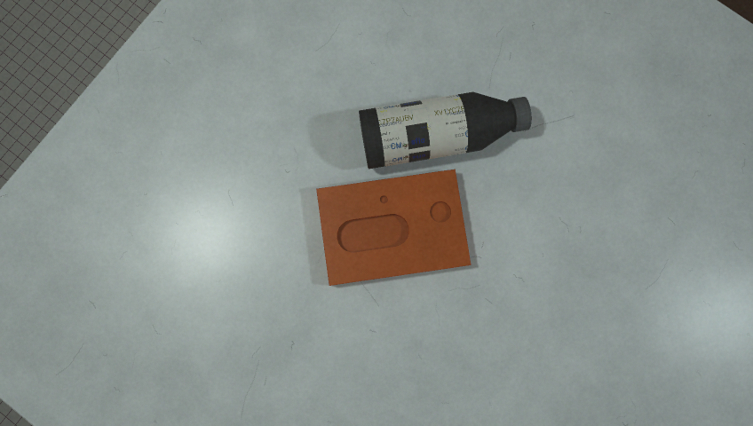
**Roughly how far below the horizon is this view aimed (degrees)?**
83

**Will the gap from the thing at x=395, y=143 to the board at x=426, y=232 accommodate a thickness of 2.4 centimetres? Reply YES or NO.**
NO

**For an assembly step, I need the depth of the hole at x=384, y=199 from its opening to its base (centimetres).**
0.3

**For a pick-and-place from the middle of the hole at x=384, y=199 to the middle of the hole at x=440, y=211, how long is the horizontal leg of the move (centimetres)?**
5.2

